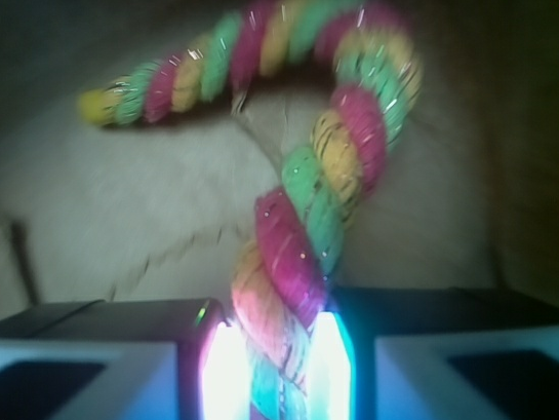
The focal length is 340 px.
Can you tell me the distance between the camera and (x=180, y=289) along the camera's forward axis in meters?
0.129

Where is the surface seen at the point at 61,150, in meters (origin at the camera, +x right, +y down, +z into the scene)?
(-0.087, -0.023, 0.127)

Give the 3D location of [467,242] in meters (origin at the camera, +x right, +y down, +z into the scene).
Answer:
(0.076, 0.013, 0.137)

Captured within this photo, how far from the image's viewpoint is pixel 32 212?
0.127m

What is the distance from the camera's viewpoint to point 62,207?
12.8 cm

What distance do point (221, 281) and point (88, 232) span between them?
0.056 m

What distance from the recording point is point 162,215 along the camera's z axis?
131 mm

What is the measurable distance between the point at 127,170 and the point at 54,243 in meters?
0.041

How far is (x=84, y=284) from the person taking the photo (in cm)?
12.6

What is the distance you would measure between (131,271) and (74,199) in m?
0.037

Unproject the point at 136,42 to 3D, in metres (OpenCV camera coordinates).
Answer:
(-0.055, -0.065, 0.124)

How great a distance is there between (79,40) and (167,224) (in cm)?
7.8

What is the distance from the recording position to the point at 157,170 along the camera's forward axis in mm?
130

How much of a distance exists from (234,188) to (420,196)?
7.3 cm

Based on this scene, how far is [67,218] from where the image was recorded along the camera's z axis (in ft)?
0.419

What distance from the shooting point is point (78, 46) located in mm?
120

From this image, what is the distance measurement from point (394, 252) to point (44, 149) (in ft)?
0.477

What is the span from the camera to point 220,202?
13.2cm
